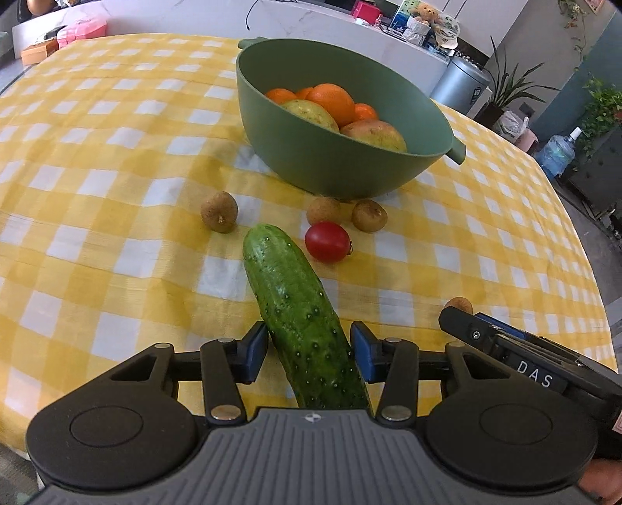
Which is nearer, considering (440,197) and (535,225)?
(440,197)

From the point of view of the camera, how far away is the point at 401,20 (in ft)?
3.95

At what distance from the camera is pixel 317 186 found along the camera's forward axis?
0.21 meters

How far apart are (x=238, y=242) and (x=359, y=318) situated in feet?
0.31

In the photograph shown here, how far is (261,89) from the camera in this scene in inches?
9.38

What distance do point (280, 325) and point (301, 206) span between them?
0.374ft

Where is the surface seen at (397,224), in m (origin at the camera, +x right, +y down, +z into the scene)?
(0.075, -0.031, 0.247)

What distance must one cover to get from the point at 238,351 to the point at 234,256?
0.300 feet

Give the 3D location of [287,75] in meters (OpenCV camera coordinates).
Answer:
(-0.025, -0.189, 0.255)

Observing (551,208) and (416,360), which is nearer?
(416,360)

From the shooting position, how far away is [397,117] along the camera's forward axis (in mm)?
275

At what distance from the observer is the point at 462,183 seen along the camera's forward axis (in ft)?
1.07

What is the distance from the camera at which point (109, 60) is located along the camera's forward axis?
26.8cm

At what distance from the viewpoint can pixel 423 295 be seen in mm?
217

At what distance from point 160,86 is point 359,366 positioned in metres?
0.34

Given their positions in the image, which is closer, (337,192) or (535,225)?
(337,192)

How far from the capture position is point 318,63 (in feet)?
0.85

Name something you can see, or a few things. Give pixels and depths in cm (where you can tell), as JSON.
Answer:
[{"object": "green cucumber", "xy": [299, 311], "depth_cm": 13.3}, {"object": "water bottle", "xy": [556, 154]}, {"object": "red tomato", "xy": [328, 242], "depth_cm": 19.0}, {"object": "green bowl", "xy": [311, 163], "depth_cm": 18.5}]
